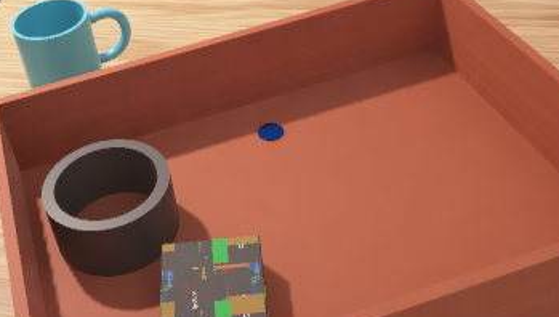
Question: how much behind the surface at (60, 282) is the mug @ (64, 47)
Answer: About 113 millimeters

Question: how much behind the surface at (486, 312) is the surface at (383, 111)
Answer: About 205 millimeters

Question: how much behind the box @ (210, 301) is the surface at (287, 84)
Answer: About 196 millimeters

Question: How far off is the mug @ (64, 47) from the box @ (210, 301)?
Answer: About 290 millimeters

Question: What's the depth of the surface at (69, 306) in this frame?
Answer: About 541 millimeters

Question: what is distance of the surface at (42, 95) to the camera
Answer: About 610 millimeters

Question: Report the depth value at the surface at (90, 31).
Answer: About 693 millimeters

Question: Determine the distance from the surface at (287, 84) to the surface at (90, 31).
Answer: About 183 millimeters

